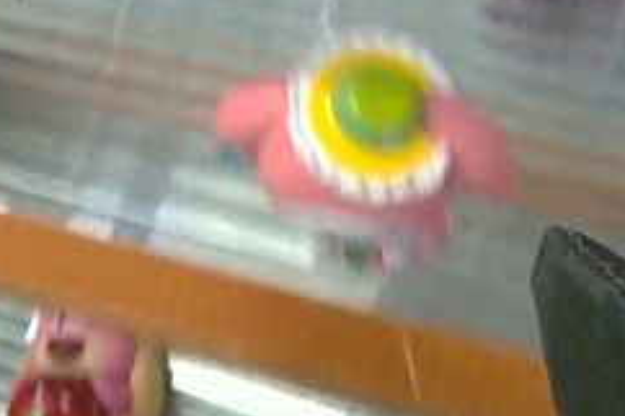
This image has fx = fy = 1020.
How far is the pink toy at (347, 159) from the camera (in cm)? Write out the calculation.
Actual size ≈ 4.0 cm
Opposite edges: (290, 210), (445, 73)
Size in the image = √((445 − 290)² + (210 − 73)²) = 207 px
Distance = focal length × actual size / size in the image = 1020 × 4.0 / 207 = 19.7 cm
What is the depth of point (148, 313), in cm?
22.7
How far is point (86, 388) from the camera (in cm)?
34.0
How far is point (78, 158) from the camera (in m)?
0.257
